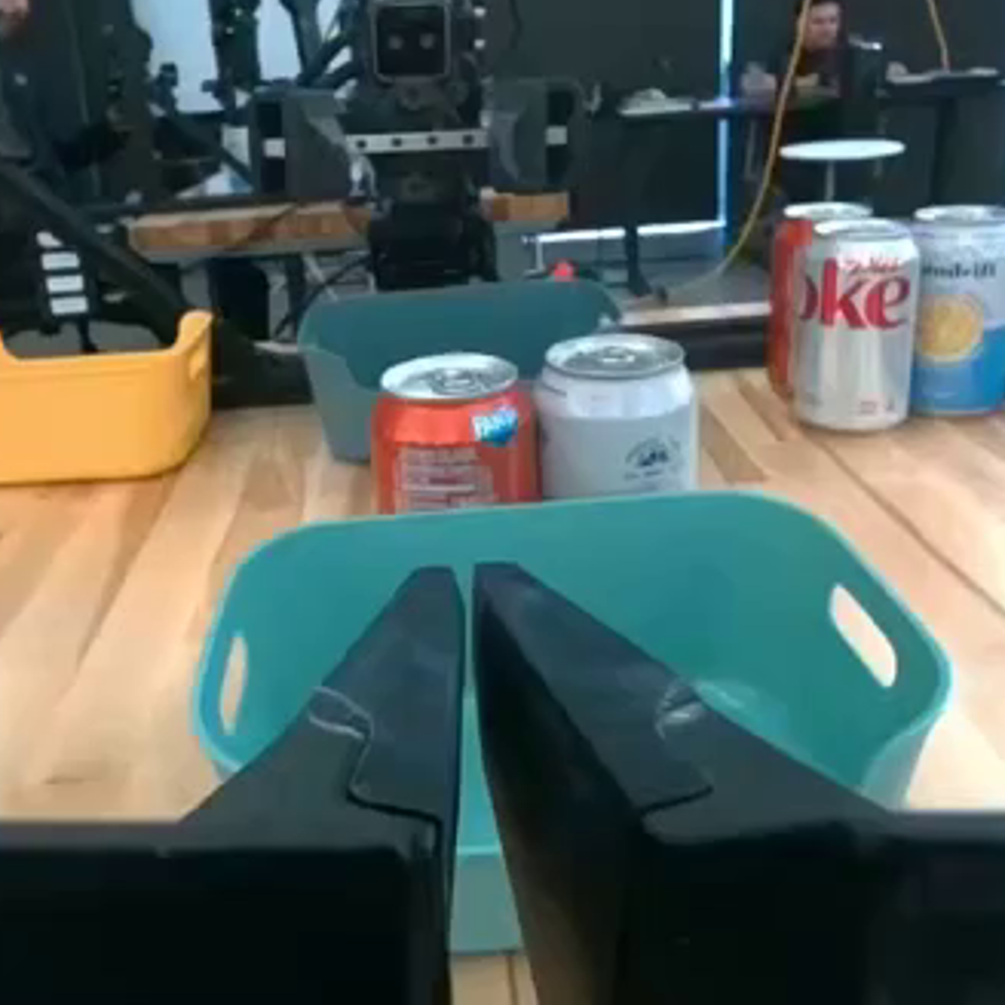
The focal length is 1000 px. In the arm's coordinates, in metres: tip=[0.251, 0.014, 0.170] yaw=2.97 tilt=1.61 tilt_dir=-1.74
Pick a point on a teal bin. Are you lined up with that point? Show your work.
Teal bin: pixel (706, 571)
Going straight down, the gripper lands: below the image
Error right in the image ~ 0.094 m
Error up in the image ~ 0.231 m
Image right, in the arm's axes = (cos(yaw), sin(yaw)) = (cos(2.97), sin(2.97)) = (-0.985, 0.171)
Image up, in the arm's axes = (-sin(yaw), cos(yaw)) = (-0.171, -0.985)
Move = error right * image right + error up * image up = 0.094 * (-0.985, 0.171) + 0.231 * (-0.171, -0.985) = (-0.132, -0.211) m
Target = tip + move = (0.251, 0.014) + (-0.132, -0.211) = (0.119, -0.197) m
Distance to move = sqrt((-0.132)**2 + (-0.211)**2) = 0.249 m
Lined up (within 0.02 m)? 0.249 >= 0.02, so no
